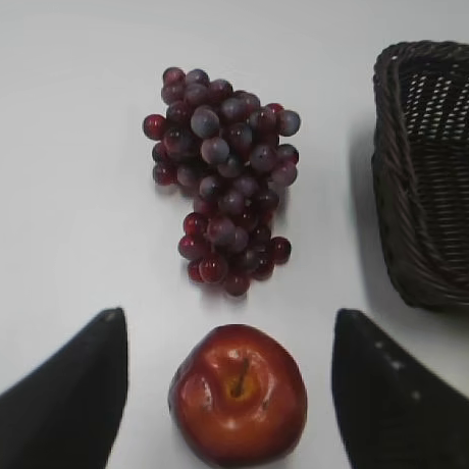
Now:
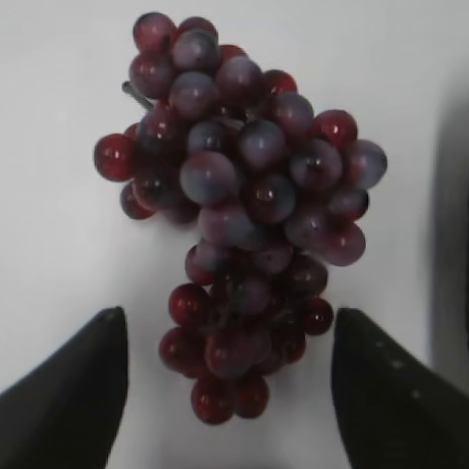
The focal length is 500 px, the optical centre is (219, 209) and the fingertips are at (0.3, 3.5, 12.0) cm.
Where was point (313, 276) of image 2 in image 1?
[270, 197]
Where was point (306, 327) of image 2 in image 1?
[273, 257]
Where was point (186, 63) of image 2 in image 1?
[191, 81]
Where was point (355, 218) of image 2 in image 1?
[290, 161]
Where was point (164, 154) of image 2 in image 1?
[181, 121]
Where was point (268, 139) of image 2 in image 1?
[235, 107]
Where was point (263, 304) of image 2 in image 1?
[240, 210]
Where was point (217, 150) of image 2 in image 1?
[210, 109]
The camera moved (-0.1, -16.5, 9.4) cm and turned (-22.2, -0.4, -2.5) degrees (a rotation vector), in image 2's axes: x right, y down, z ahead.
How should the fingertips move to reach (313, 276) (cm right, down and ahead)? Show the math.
Match in image 1: (270, 197)
Lens distortion: small
With the camera's turn undone = (270, 197) rotated by (22.2, 0.4, 2.5) degrees = (283, -7)
Parallax in y = -7 - 276 = -283 px
Pixels from centre = -7 - 209 = -216 px
Depth = (focal length × move down - pixels from centre × move ahead) / parallax = (500 × (-16.5) - (-216) × 9.4) / (-283) = (-8250 - (-2030.4)) / (-283) = -6219.6 / (-283) = 22.0 cm
Right of the camera = (x - centre x) × depth / focal length = (313 - 219) × 22.0 / 500 = 4.1 cm
Down from the camera = (y - centre y) × depth / focal length = (276 - 209) × 22.0 / 500 = 2.9 cm
From the fingertips = (right, down, depth) - fingertips = (4.1, 2.9, 22.0) - (0.3, 3.5, 12.0) = (3.8, -0.6, 10.0) cm
Would the fingertips close on that exact spot? no
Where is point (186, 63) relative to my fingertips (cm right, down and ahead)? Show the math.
Match in image 1: (191, 81)
Lens distortion: small
With the camera's turn undone = (191, 81) rotated by (22.2, 0.4, 2.5) degrees = (201, -163)
Parallax in y = -163 - 63 = -226 px
Pixels from centre = -163 - 209 = -372 px
Depth = (focal length × move down - pixels from centre × move ahead) / parallax = (500 × (-16.5) - (-372) × 9.4) / (-226) = (-8250 - (-3496.8)) / (-226) = -4753.2 / (-226) = 21.0 cm
Right of the camera = (x - centre x) × depth / focal length = (186 - 219) × 21.0 / 500 = -1.4 cm
Down from the camera = (y - centre y) × depth / focal length = (63 - 209) × 21.0 / 500 = -6.1 cm
From the fingertips = (right, down, depth) - fingertips = (-1.4, -6.1, 21.0) - (0.3, 3.5, 12.0) = (-1.7, -9.6, 9.0) cm
Would the fingertips close on that exact spot? no
